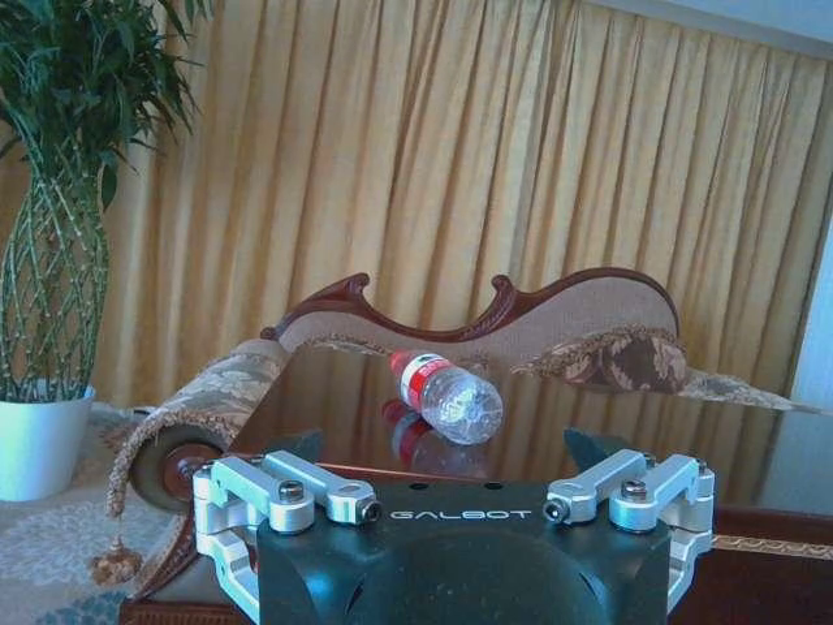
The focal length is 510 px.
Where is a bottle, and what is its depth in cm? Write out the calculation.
Pixel: (447, 395)
Endpoints: (427, 424), (459, 367)
Size in the image = √((459 - 427)² + (424 - 367)²) = 65 px
Physical size ≈ 6.3 cm
Depth = focal length × physical size / size in the image = 510 × 6.3 / 65 = 49.4 cm
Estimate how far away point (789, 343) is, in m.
2.87
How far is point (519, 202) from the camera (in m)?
2.53
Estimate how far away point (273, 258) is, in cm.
245.0
